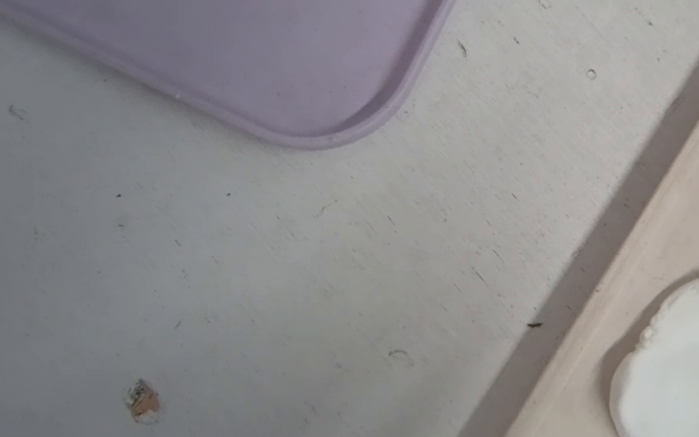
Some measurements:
### How far is pixel (x=291, y=176) from me, looking through this camera?
A. 194 millimeters
B. 962 millimeters
C. 330 millimeters
D. 564 millimeters
A.

### How far is pixel (x=237, y=102) from me, looking through this camera?
A. 196 millimeters
B. 320 millimeters
A.

### How far is pixel (x=78, y=415) from me, looking through this camera?
A. 198 millimeters
B. 395 millimeters
A.

### How far is pixel (x=176, y=229) from me, looking through this camera?
A. 539 millimeters
B. 120 millimeters
C. 198 millimeters
D. 327 millimeters
C.

### How far is pixel (x=496, y=430) from me, looking through this camera?
A. 347 millimeters
B. 176 millimeters
B.

### How far is pixel (x=378, y=95) from me, looking through this camera?
A. 53 millimeters
B. 189 millimeters
C. 100 millimeters
B.

### Tell me the distance from the viewpoint to pixel (x=503, y=289).
A. 1669 millimeters
B. 794 millimeters
C. 180 millimeters
D. 378 millimeters
C.

